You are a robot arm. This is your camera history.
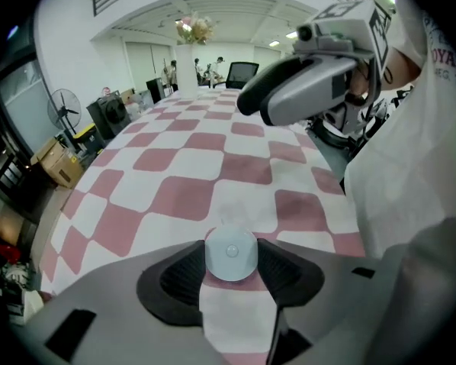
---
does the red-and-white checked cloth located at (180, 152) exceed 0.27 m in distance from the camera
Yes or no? No.
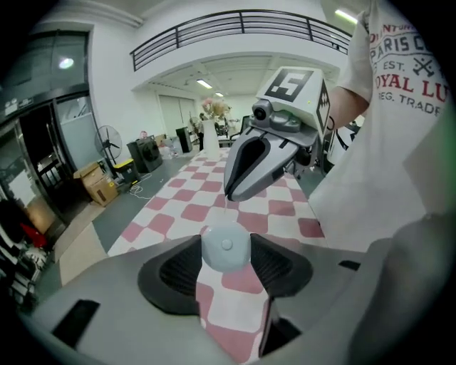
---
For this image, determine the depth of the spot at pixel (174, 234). 0.256 m.
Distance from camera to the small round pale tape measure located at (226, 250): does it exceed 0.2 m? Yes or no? No.
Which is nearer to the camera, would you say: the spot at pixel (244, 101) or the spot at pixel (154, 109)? The spot at pixel (154, 109).
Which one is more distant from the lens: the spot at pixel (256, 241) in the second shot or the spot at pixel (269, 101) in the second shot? The spot at pixel (269, 101) in the second shot.
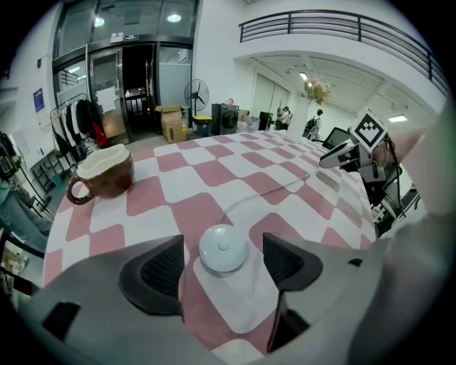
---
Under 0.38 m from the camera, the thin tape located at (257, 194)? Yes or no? Yes.
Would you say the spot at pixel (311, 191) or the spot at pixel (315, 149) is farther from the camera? The spot at pixel (315, 149).
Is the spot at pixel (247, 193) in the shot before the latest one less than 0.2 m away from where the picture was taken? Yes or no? Yes.
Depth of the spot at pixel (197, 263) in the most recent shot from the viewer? 0.095 m.
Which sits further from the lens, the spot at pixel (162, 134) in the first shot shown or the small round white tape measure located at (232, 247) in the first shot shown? The spot at pixel (162, 134) in the first shot shown.
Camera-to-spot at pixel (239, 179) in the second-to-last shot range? 0.130 m.
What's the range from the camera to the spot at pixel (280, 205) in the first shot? 0.151 m.
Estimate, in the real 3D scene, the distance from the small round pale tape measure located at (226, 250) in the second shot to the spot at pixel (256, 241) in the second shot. 0.028 m.
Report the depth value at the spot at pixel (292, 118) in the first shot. 0.070 m.
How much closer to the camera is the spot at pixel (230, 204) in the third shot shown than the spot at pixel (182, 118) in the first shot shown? 0.151 m.
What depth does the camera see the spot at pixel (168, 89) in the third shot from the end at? 3.040 m.
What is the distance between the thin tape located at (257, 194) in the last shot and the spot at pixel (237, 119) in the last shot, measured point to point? 3.775 m.
